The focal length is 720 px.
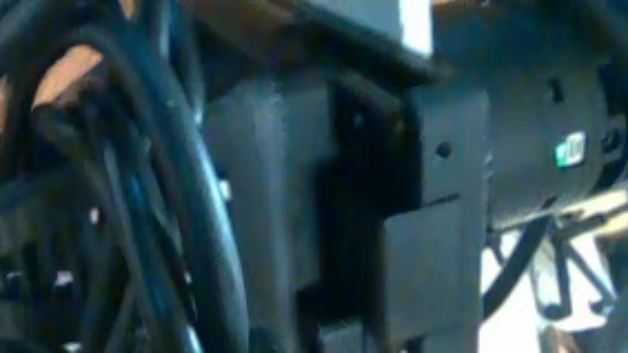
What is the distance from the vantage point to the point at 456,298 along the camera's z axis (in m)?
0.137

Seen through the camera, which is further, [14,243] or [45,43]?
[14,243]

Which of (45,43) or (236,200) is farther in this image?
(236,200)

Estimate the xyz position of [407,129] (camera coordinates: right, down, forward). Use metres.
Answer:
(0.015, -0.008, 0.122)

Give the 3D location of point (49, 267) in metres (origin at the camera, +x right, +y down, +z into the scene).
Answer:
(-0.052, 0.018, 0.139)

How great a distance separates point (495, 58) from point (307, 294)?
6.4 centimetres

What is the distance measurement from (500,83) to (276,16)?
4.9cm

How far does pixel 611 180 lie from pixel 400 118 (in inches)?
3.03

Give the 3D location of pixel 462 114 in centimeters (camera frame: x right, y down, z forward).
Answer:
(2.4, -1.0, 12.2)

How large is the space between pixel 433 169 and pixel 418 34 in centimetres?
3.1

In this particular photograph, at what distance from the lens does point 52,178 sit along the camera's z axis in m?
0.129

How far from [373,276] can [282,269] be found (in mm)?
17

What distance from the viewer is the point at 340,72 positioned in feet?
0.438

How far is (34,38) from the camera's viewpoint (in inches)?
4.00

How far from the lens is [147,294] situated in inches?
3.51

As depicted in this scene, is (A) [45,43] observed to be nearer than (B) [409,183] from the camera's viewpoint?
Yes

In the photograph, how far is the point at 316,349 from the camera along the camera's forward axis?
14.1 centimetres

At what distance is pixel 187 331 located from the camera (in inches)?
3.46

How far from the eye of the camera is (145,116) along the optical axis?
0.302 feet

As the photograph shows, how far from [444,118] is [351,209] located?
0.084 ft

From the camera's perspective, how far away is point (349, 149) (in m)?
0.135
